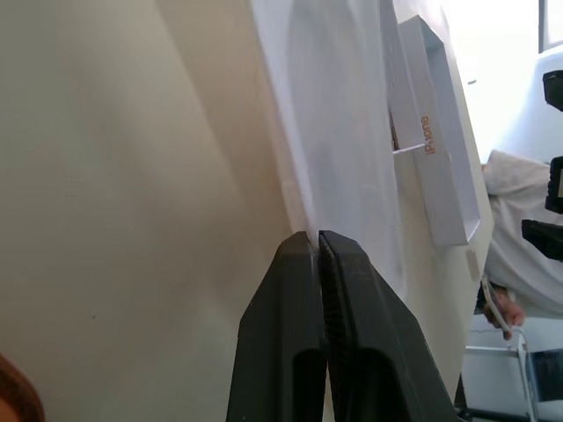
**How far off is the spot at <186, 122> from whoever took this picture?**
11.7 cm

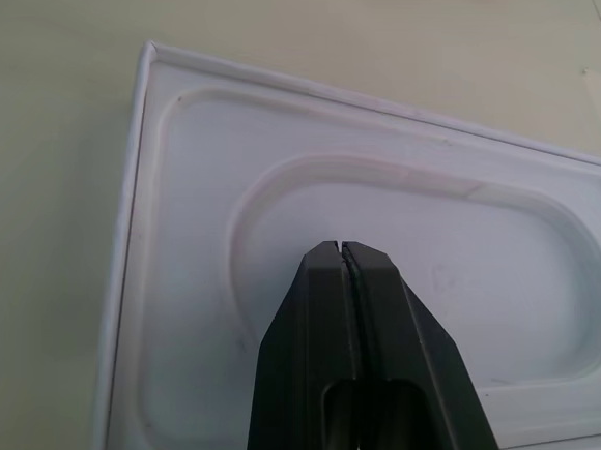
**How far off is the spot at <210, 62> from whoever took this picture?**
10.9 cm

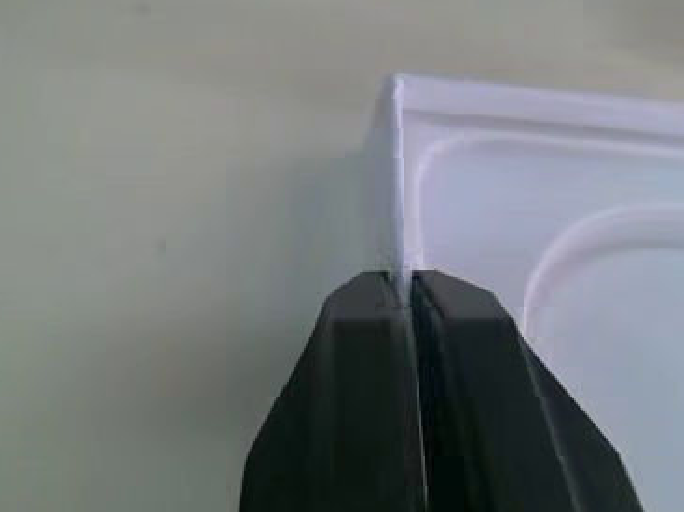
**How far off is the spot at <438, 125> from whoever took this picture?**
11.6 cm

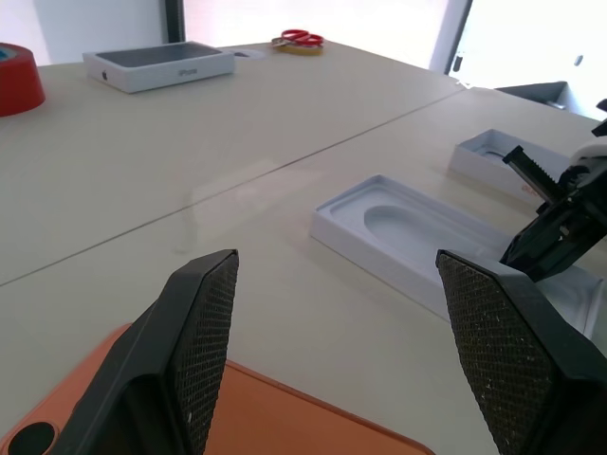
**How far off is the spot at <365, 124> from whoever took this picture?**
48.5 cm

